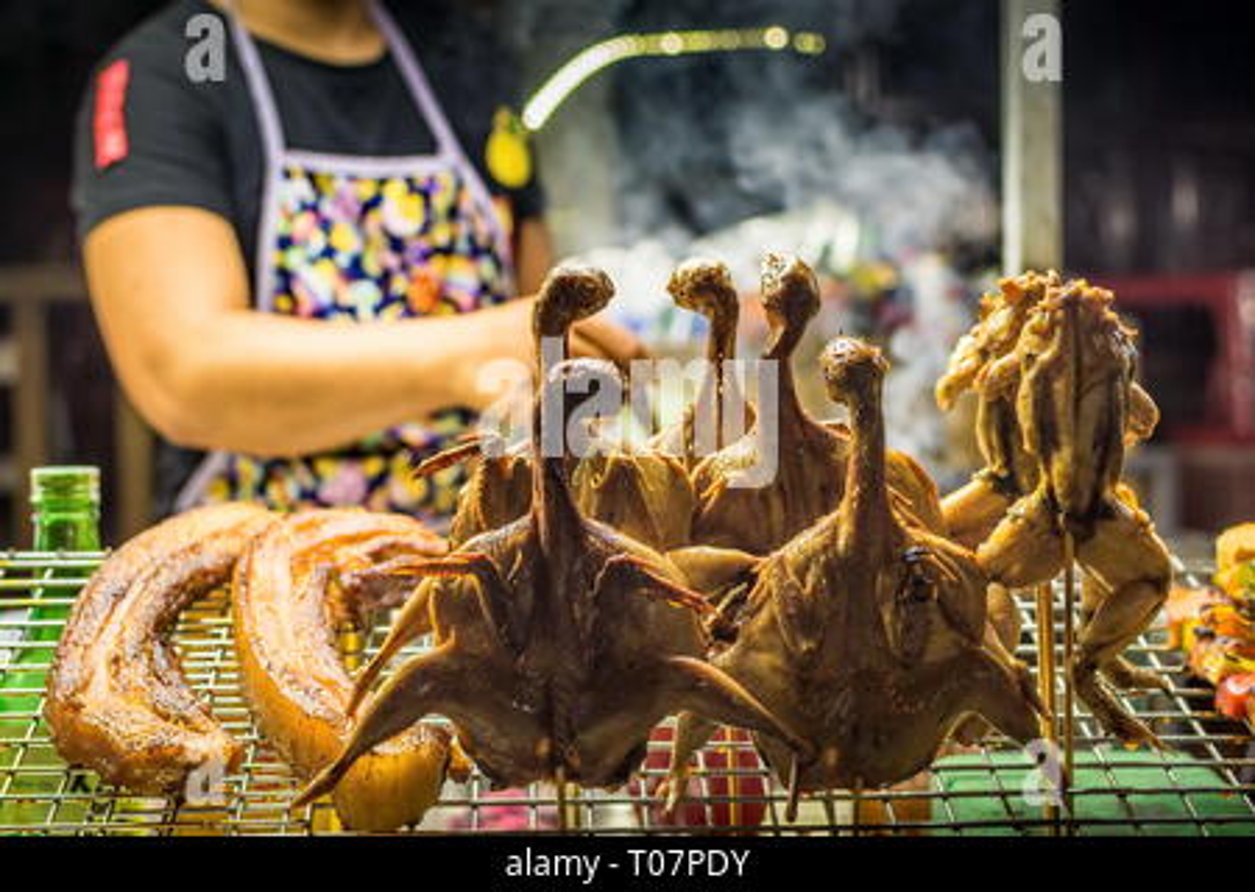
For the grilled pork belly strip seen at (310, 659) versus the hanging yellow object, the deeper object is the hanging yellow object.
Seen from the camera, the grilled quail seen at (865, 628) lies at a depth of 79.1 cm.
Physically, the grilled quail seen at (865, 628) is about 15.4 cm in length.
